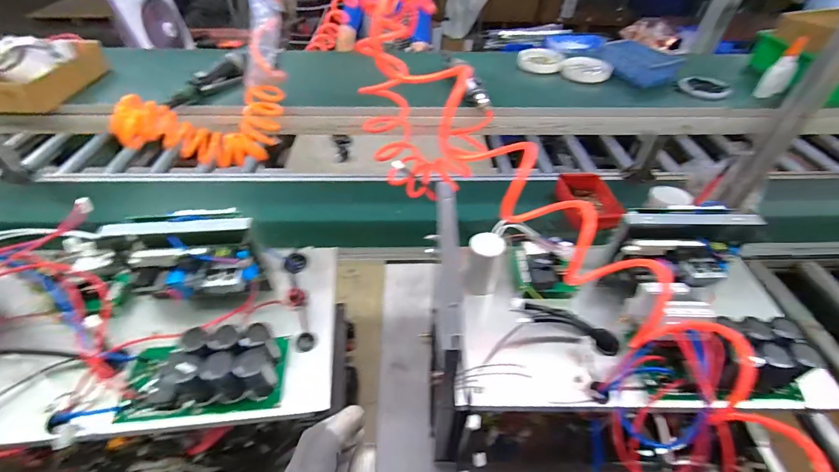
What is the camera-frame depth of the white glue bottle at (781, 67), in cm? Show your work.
Edges: (809, 38), (753, 97)
Real size across the line of sight ≈ 16.6 cm
Size in pixels = √((809 - 753)² + (97 - 38)²) = 81 px
Focal length ≈ 380 px
Distance from the camera = focal length × real size / size in pixels = 380 × 16.6 / 81 = 77.9 cm
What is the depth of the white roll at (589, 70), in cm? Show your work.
Edges: (561, 66), (611, 74)
Real size across the line of sight ≈ 11.5 cm
Size in pixels = √((611 - 561)² + (74 - 66)²) = 51 px
Distance from the camera = focal length × real size / size in pixels = 380 × 11.5 / 51 = 85.7 cm
